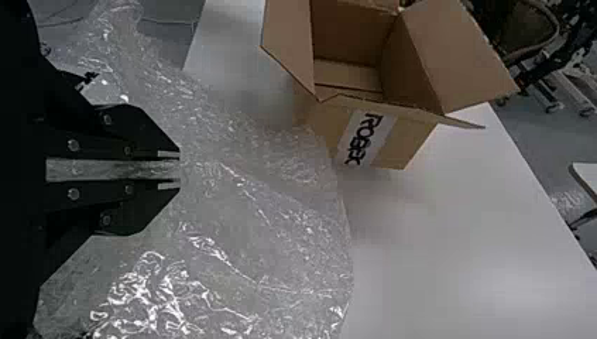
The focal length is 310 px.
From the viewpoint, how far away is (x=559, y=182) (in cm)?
220.7

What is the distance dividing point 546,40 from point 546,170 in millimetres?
1009

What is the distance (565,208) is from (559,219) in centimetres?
211.5

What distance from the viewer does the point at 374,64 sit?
2.006ft

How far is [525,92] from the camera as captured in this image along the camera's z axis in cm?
287.8

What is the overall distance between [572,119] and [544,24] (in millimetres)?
1690

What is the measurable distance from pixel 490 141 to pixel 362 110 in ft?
1.157

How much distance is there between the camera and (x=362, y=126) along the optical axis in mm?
379

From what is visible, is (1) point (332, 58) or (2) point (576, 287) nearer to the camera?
(2) point (576, 287)

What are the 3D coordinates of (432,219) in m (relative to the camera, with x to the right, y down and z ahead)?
(0.176, 0.066, 0.400)

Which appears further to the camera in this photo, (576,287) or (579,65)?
(579,65)

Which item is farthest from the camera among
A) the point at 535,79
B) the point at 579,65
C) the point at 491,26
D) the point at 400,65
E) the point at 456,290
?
the point at 579,65

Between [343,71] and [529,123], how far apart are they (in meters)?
2.773

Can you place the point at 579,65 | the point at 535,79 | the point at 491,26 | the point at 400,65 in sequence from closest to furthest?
the point at 400,65 → the point at 491,26 → the point at 535,79 → the point at 579,65

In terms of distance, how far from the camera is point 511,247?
0.409 meters

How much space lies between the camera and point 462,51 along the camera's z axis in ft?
1.308

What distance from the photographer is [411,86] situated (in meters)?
0.464

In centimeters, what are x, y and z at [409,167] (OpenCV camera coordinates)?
(16.6, -0.3, 45.2)

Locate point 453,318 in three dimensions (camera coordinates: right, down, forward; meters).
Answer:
(0.163, 0.156, 0.317)

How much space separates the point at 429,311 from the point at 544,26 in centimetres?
217.0

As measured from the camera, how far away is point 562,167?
7.677ft

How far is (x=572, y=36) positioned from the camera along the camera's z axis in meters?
2.471
